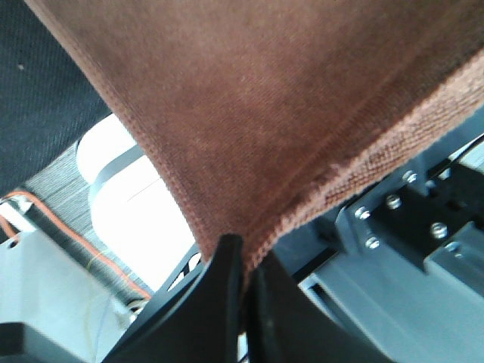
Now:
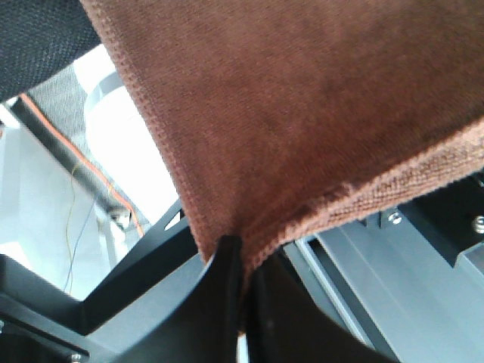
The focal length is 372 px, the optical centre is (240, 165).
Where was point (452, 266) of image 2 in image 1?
[426, 273]
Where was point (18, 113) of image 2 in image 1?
[32, 218]
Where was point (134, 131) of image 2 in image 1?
[135, 209]
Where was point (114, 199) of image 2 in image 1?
[131, 290]
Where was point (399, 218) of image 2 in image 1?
[377, 242]
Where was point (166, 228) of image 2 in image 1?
[170, 288]
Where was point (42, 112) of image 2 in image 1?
[54, 213]
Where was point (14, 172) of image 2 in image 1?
[32, 276]
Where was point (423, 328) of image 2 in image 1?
[427, 346]
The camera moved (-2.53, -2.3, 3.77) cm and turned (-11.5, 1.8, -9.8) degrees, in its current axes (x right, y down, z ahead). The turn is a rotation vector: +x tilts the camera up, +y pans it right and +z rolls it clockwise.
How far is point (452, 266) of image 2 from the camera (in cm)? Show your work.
In image 1: (426, 273)
Lens distortion: small
Without the rotation = (426, 273) rotated by (11.5, -1.8, 9.8) degrees = (390, 222)
Shift in x = 390 - 452 = -62 px
Pixels from centre = 390 - 240 = 150 px
Depth = (focal length * move right - pixels from centre * move ahead) / shift = (372 * (-2.53) - 150 * 3.77) / (-62) = (-941.16 - 565.5) / (-62) = -1506.66 / (-62) = 24.3 cm
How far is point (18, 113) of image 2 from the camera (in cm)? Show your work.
In image 1: (32, 218)
Lens distortion: small
Without the rotation = (32, 218) rotated by (11.5, -1.8, 9.8) degrees = (16, 106)
Shift in y = 106 - 113 = -7 px, too small to triangulate
Estimated depth ≈ 93.9 cm
